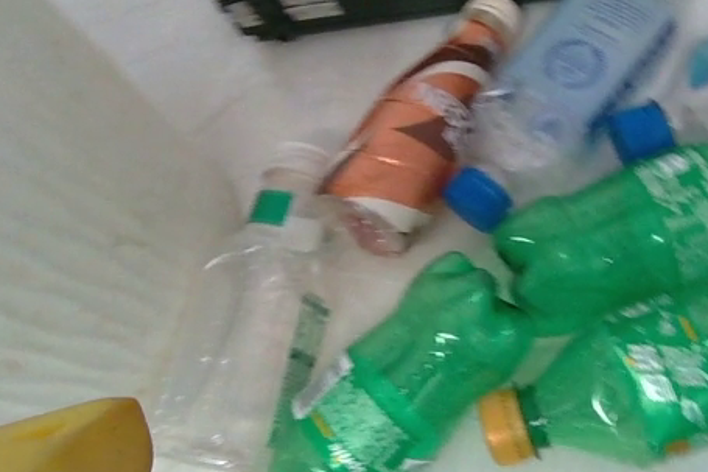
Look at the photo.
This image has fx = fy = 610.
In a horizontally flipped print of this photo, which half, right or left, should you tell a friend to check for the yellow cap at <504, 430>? left
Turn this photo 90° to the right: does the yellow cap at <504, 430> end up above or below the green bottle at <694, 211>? above
